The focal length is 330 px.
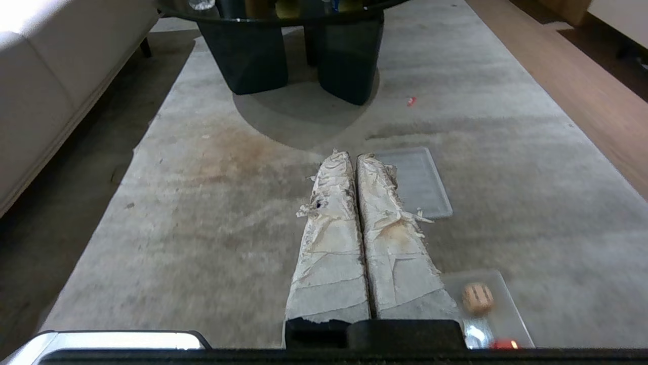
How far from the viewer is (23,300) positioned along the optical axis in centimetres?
79.2

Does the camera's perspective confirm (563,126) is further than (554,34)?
No

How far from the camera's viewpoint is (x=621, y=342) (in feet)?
2.116

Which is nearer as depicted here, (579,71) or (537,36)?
(579,71)

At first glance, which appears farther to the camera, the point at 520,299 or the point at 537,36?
the point at 537,36

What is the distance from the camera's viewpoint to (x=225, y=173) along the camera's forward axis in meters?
1.050

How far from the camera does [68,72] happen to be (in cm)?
100.4

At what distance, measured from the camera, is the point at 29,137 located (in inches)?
34.08

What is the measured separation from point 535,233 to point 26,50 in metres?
1.436

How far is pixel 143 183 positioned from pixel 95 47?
53.1cm

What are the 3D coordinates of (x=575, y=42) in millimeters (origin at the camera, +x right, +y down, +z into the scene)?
(1193, -676, 1529)

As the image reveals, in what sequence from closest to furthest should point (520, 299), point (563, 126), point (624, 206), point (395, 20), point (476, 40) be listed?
1. point (520, 299)
2. point (624, 206)
3. point (563, 126)
4. point (476, 40)
5. point (395, 20)

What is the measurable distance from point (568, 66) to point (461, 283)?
123.0 centimetres

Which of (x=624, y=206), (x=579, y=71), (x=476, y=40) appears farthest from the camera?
(x=476, y=40)

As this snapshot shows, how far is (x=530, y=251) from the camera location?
804 millimetres

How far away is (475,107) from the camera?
121.9cm

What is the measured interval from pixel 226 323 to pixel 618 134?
4.439 feet

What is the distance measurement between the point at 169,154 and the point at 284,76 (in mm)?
548

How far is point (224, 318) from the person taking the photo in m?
0.736

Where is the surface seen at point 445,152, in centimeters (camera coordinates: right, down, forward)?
(39.4, -10.4, 105.9)

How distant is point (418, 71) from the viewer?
1.411 m

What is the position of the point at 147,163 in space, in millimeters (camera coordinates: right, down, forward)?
(-610, -72, 1107)

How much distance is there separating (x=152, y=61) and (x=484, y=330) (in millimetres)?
1782
